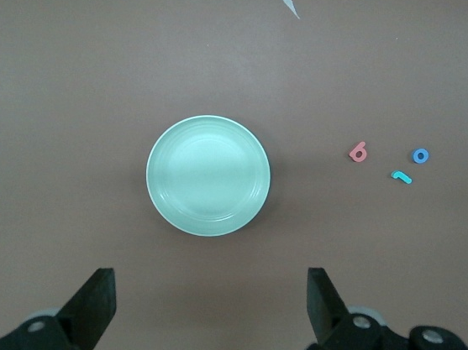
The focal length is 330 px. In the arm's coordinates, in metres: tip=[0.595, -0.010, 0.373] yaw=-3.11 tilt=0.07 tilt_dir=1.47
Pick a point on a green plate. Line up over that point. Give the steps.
Green plate: at (208, 165)
Where the gripper would land: (228, 153)
Error right in the image ≈ -0.034 m
Error up in the image ≈ -0.020 m
Image right, in the arm's axes = (cos(yaw), sin(yaw)) = (cos(-3.11), sin(-3.11)) = (-1.000, -0.032)
Image up, in the arm's axes = (-sin(yaw), cos(yaw)) = (0.032, -1.000)
Move = error right × image right + error up × image up = -0.034 × (-1.000, -0.032) + (-0.020) × (0.032, -1.000) = (0.033, 0.021) m
Goal = tip + move = (0.595, -0.010) + (0.033, 0.021) = (0.628, 0.011) m
Length of the move = √(0.033² + 0.021²) = 0.039 m
Already lined up (within 0.02 m)? 0.039 ≥ 0.02, so no
